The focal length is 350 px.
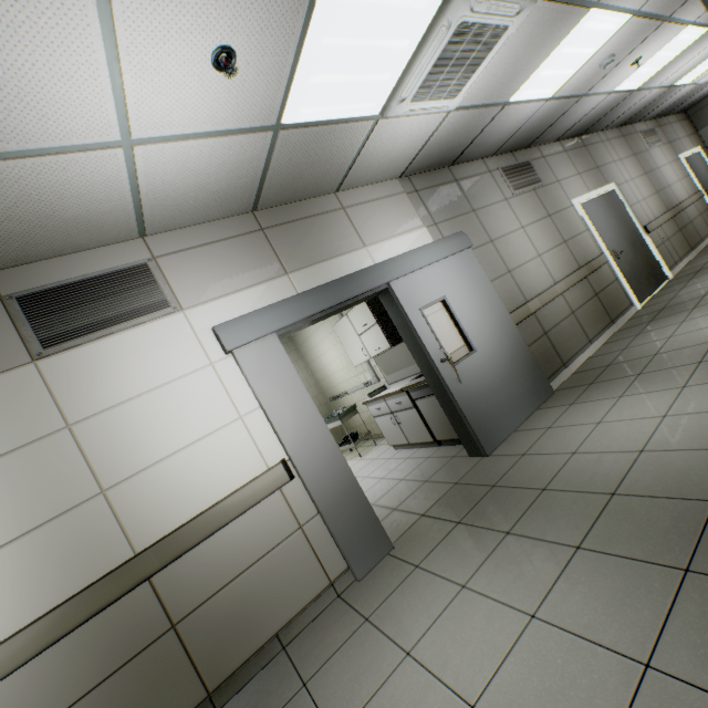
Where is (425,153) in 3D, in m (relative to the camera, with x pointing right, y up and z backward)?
(0.83, 2.35, -4.14)

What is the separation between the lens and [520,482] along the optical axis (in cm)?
295

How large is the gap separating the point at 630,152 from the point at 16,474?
1124cm

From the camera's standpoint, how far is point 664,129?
921 centimetres

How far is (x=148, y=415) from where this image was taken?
102 inches

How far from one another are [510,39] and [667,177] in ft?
27.1

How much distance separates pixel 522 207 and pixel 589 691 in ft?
18.6

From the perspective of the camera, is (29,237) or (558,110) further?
(558,110)

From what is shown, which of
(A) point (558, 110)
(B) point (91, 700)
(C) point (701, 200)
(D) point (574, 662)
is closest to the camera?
(D) point (574, 662)

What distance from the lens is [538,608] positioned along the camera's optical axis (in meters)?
1.78

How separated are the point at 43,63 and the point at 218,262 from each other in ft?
5.55

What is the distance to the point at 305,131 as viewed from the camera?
2.74 metres

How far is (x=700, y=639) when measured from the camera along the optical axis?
4.32ft

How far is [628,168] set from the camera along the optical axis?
7.55 meters

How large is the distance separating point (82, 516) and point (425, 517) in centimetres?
263

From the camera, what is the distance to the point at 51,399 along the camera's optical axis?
239cm

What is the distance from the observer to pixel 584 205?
6.25 meters

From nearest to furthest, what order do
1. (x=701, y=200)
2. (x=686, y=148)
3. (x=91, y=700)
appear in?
(x=91, y=700)
(x=701, y=200)
(x=686, y=148)

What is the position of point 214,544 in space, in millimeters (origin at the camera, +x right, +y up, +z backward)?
(-1010, -1377, -2555)

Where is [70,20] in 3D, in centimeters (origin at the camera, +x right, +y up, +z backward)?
(-114, 134, -143)

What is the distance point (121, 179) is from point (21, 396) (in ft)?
5.12

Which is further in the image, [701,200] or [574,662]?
[701,200]
